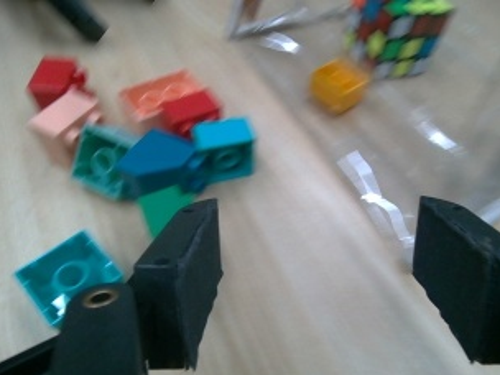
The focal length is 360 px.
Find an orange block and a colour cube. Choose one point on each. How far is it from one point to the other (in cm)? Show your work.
Orange block: pixel (339, 84), depth ≈ 26.2 cm
Colour cube: pixel (397, 28), depth ≈ 25.9 cm
Offset across the image ≈ 5.8 cm
Depth offset = 26.2 − 25.9 = 0.3 cm
Distance = √(offset across the image² + depth offset²) = √(5.8² + 0.3²) = 5.8 cm
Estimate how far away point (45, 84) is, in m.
0.204
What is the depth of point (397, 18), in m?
0.253
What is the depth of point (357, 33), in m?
0.296
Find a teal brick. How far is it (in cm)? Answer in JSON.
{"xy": [68, 275], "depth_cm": 15.8}
